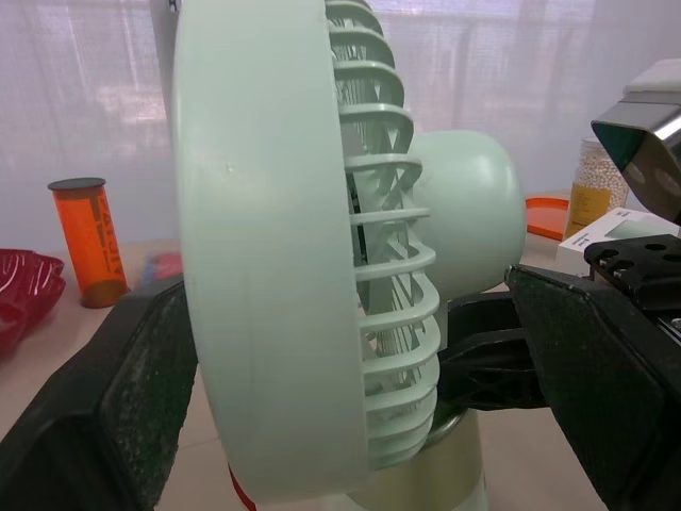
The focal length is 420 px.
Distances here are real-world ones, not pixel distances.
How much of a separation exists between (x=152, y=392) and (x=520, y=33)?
0.933 metres

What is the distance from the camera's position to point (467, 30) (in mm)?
768

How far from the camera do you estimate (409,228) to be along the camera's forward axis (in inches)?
3.06

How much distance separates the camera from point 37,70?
1.846 ft

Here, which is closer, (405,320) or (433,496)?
(405,320)

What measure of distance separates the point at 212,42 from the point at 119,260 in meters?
0.440

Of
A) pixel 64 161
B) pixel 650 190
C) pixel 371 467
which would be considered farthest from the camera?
pixel 64 161

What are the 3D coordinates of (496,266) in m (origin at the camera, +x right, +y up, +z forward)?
(0.041, -0.003, 0.111)

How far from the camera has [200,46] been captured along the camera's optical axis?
0.204ft

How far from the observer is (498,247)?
0.109 metres

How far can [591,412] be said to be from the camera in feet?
0.234

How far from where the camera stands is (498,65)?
31.77 inches

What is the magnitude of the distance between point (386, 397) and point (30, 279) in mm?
491

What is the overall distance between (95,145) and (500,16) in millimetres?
736

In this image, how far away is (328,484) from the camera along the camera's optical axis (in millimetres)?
75

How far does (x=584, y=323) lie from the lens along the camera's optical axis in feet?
0.232

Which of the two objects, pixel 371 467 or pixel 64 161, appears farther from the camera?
pixel 64 161

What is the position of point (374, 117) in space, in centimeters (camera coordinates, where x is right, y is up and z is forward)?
(0.6, 2.3, 7.1)

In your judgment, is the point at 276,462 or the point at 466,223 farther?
the point at 466,223

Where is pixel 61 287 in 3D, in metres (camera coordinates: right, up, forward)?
(-0.281, -0.033, 0.416)

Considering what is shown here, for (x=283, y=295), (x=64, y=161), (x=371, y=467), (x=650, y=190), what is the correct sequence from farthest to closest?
(x=64, y=161), (x=650, y=190), (x=371, y=467), (x=283, y=295)

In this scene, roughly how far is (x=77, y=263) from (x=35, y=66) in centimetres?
33.5
